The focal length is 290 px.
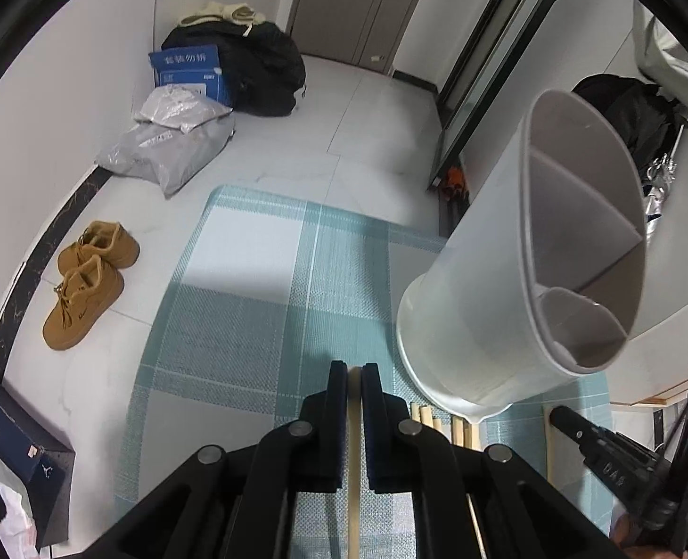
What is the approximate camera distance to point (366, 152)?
1075mm

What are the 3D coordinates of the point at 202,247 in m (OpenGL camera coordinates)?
(-0.100, 0.024, -0.189)

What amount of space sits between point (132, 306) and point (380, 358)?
627 millimetres

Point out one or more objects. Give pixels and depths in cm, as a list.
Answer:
- pale chopstick (354, 474): 10.3 cm
- holder (493, 309): 10.3 cm

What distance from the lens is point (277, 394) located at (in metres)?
0.152

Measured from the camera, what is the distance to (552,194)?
0.098m

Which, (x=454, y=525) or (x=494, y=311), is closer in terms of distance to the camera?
(x=454, y=525)

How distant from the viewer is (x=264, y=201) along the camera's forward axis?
22.7 cm

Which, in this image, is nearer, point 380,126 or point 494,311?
point 494,311

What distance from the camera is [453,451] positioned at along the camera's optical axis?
6.0cm

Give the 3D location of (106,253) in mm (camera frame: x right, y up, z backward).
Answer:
(-544, 71, -501)

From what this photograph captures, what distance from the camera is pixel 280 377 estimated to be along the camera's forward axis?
0.517 feet

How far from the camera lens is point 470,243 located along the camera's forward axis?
0.117m

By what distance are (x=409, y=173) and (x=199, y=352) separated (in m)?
1.074

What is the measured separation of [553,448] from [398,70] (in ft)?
7.928

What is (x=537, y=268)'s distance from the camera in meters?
0.134

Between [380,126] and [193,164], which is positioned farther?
[380,126]

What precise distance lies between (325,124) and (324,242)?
3.687 feet
